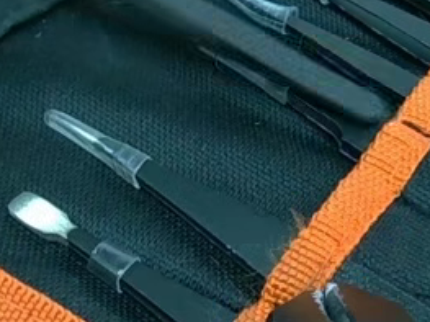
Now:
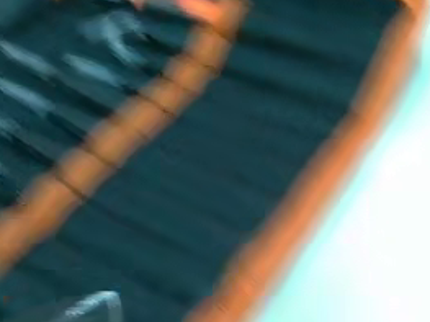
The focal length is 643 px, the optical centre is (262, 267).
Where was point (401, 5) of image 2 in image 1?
out of view
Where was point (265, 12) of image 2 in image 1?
out of view
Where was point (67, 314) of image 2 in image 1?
on the gripper
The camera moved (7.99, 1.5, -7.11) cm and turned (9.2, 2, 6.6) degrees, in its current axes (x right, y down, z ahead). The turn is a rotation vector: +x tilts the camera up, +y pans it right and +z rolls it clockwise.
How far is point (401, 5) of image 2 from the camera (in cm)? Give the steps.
In image 1: out of view, so can't triangulate
Estimated depth ≈ 23.6 cm
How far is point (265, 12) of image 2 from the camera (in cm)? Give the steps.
In image 1: out of view, so can't triangulate
Estimated depth ≈ 23.9 cm
